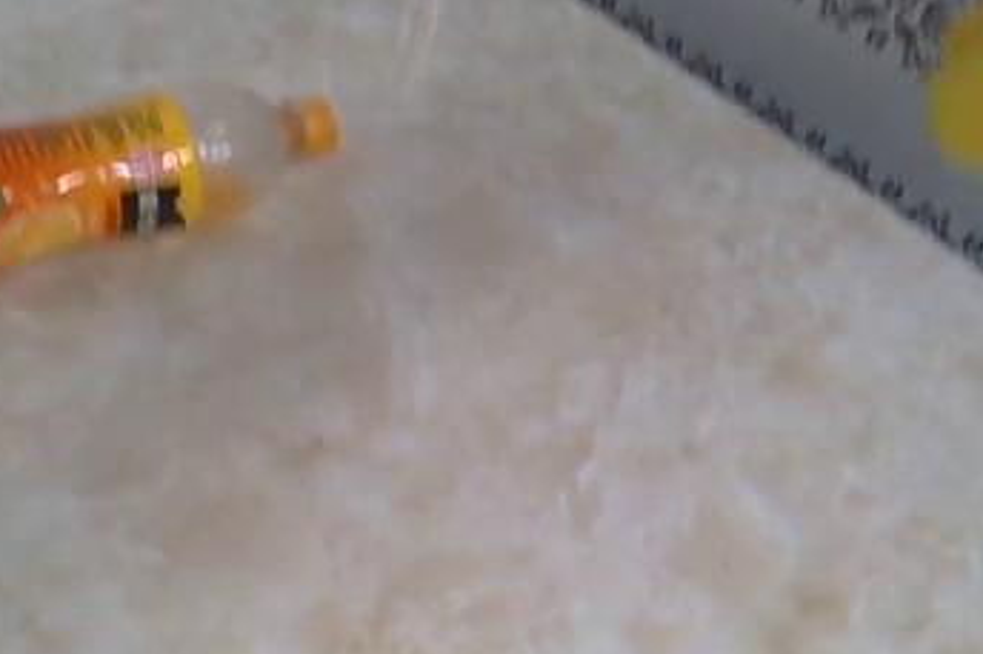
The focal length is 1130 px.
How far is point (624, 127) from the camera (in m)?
0.645
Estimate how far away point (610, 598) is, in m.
0.444
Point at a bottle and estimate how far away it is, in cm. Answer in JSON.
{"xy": [158, 161], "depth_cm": 47.7}
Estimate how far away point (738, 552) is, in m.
0.469
